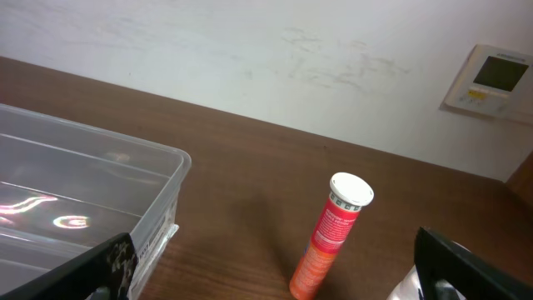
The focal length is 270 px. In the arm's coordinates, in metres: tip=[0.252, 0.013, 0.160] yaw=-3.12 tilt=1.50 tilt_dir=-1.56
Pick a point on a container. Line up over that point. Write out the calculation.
Container: pixel (92, 179)
Spot straight below the gripper: below the picture
Error right in the picture ≈ -0.163 m
Error up in the picture ≈ 0.170 m
Picture right, in the arm's axes = (cos(yaw), sin(yaw)) = (cos(-3.12), sin(-3.12)) = (-1.000, -0.022)
Picture up, in the arm's axes = (-sin(yaw), cos(yaw)) = (0.022, -1.000)
Move = error right · picture right + error up · picture up = -0.163 · (-1.000, -0.022) + 0.170 · (0.022, -1.000) = (0.167, -0.166) m
Target = tip + move = (0.252, 0.013) + (0.167, -0.166) = (0.419, -0.153) m
Distance to move = √(0.167² + (-0.166)²) = 0.235 m
Lined up before the move (within 0.02 m)? 0.235 ≥ 0.02, so no
